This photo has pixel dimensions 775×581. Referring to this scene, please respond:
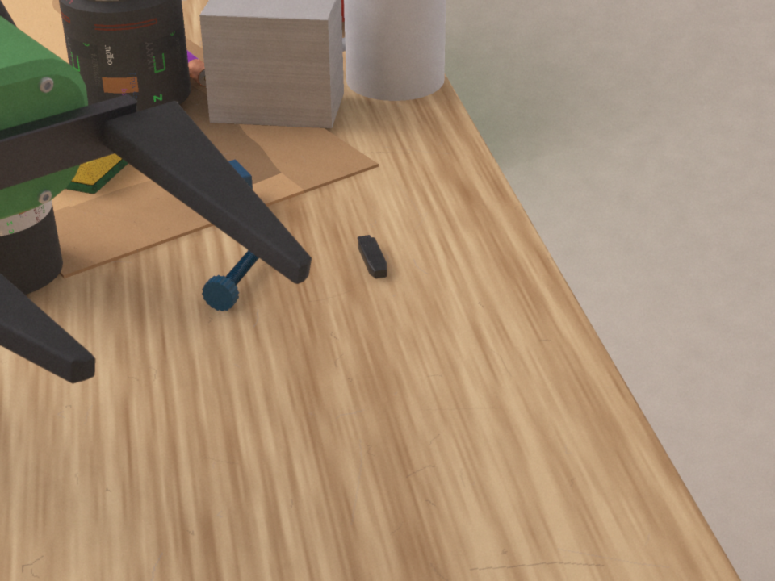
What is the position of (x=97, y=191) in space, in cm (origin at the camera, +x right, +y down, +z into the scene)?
(-18.2, -6.2, 79.4)

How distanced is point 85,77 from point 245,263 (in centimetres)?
23.6

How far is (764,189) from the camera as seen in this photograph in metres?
2.441

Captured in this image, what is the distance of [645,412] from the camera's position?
1.889 metres

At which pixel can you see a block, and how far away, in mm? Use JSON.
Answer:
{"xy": [273, 61], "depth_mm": 842}

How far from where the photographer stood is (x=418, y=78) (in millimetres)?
900

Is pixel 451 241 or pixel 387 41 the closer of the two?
pixel 451 241

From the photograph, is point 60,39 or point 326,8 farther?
point 60,39

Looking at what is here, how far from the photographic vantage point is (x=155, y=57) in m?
0.852

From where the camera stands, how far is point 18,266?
2.264 feet

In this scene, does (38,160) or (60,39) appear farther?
(60,39)

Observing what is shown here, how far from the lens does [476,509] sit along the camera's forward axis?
1.842 ft

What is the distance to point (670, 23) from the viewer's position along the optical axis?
10.253ft

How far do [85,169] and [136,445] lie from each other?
0.245m

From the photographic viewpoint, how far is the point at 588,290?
2158mm

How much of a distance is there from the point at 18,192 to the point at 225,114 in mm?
466

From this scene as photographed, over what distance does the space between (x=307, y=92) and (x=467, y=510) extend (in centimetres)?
38.2

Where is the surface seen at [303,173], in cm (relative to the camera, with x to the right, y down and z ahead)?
(-5.4, -7.6, 81.4)
